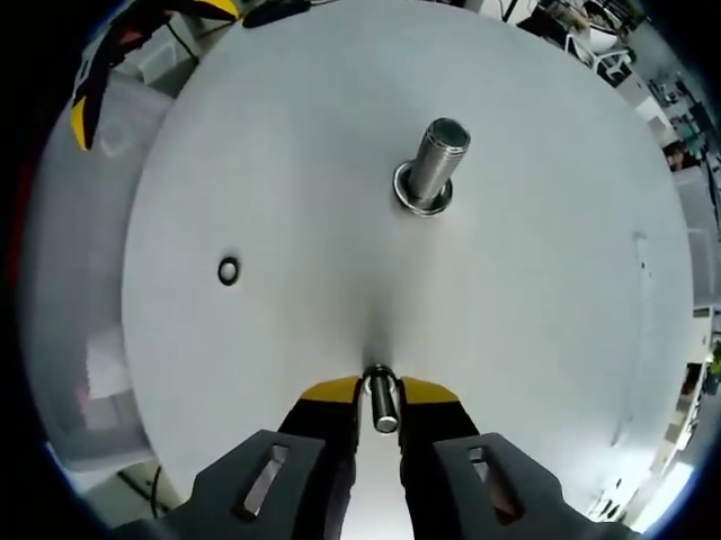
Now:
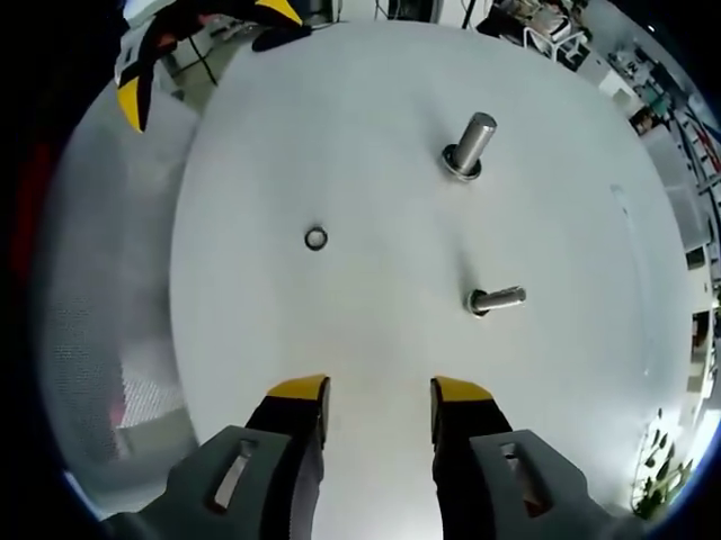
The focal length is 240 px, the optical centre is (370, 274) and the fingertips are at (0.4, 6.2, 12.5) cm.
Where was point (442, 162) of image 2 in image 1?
[395, 191]
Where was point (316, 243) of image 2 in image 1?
[228, 277]
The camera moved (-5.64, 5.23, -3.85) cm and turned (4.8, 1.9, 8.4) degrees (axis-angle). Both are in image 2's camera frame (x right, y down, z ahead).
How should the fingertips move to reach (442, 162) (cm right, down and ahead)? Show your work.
Same point in image 1: (395, 191)
Lens distortion: too large to triangulate
Depth by eye ≈ 19.3 cm
Right of the camera ≈ 6.5 cm
Down from the camera ≈ -10.2 cm
From the fingertips = (right, down, depth) - fingertips = (6.5, -10.2, 19.3) - (0.4, 6.2, 12.5) = (6.1, -16.4, 6.8) cm
Between the fingers? no
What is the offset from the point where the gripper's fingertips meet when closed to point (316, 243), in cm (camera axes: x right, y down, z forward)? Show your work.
Same point in image 1: (228, 277)
Lens distortion: too large to triangulate
Depth by eye ≈ 17.5 cm
Right of the camera = (x - centre x) · depth / focal length = (316 - 370) · 17.5 / 240 = -3.9 cm
Down from the camera = (y - centre y) · depth / focal length = (243 - 274) · 17.5 / 240 = -2.3 cm
From the fingertips = (right, down, depth) - fingertips = (-3.9, -2.3, 17.5) - (0.4, 6.2, 12.5) = (-4.3, -8.5, 5.0) cm
Between the fingers? no
